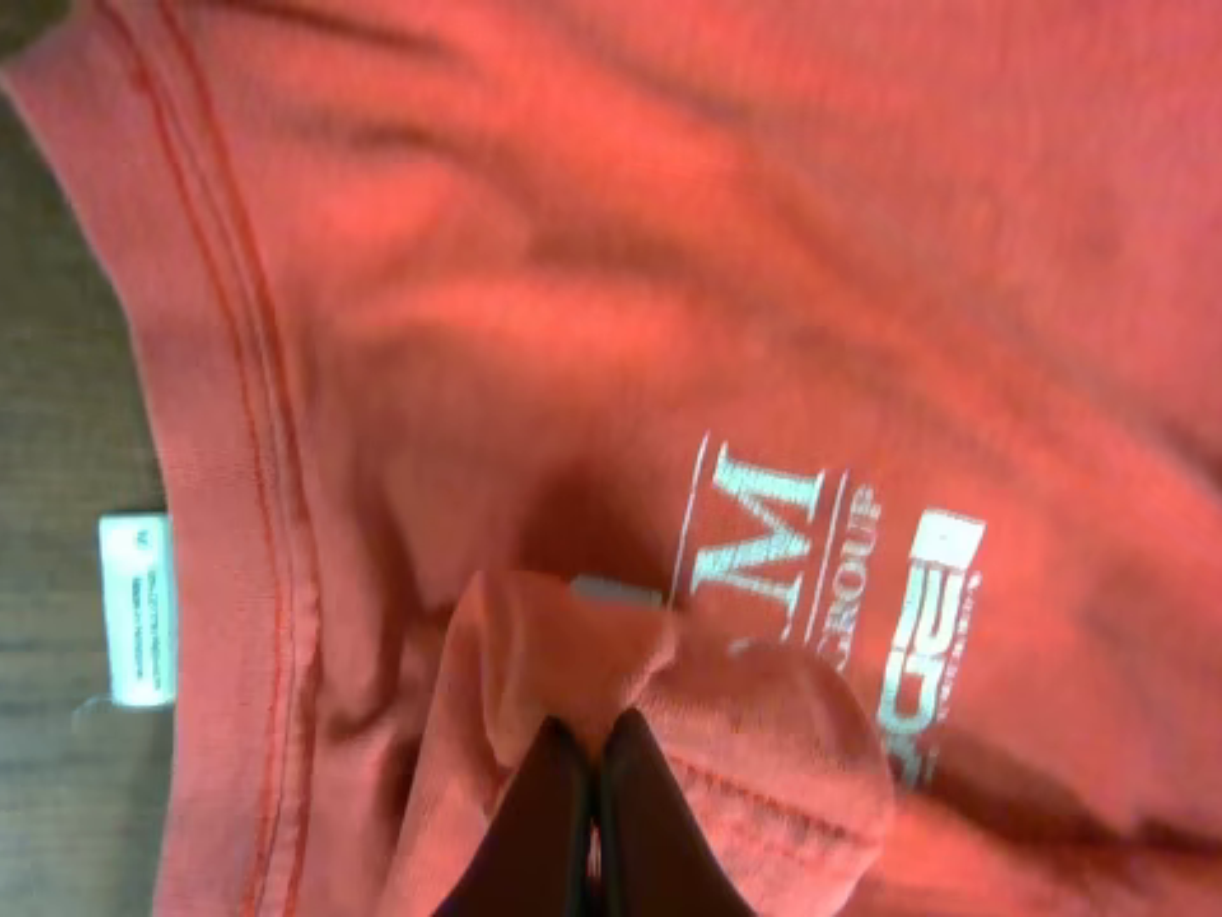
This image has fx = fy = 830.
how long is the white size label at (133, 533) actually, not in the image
4 centimeters
